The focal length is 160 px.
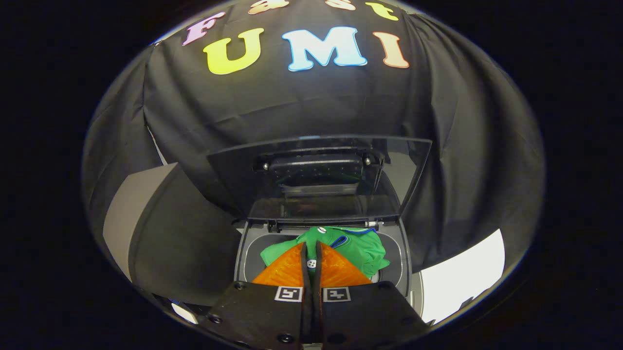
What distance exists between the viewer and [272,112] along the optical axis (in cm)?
67.1

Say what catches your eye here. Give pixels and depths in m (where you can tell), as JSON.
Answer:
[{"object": "green garment", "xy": [362, 248]}, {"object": "small round badge", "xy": [321, 230]}, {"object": "open washing machine", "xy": [243, 253], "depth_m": 0.320}]

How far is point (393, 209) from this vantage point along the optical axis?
0.31 metres

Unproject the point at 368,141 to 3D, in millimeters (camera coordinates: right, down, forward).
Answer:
(77, -68, 220)

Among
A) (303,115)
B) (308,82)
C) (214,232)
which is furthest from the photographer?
(303,115)

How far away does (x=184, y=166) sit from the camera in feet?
2.49

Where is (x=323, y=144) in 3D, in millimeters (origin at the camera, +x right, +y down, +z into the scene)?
(11, -64, 228)

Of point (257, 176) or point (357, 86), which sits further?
point (357, 86)

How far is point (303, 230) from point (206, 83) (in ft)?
2.87

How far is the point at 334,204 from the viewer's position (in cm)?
30.7

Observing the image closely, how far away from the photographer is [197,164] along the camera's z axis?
2.573ft

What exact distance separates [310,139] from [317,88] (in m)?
0.57

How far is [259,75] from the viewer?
1.778 ft

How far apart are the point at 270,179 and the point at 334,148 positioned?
12.5cm

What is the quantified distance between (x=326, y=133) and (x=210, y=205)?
0.64 m

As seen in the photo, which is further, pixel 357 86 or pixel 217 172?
pixel 357 86

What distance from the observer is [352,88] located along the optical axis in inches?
24.23

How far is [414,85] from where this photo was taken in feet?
1.93
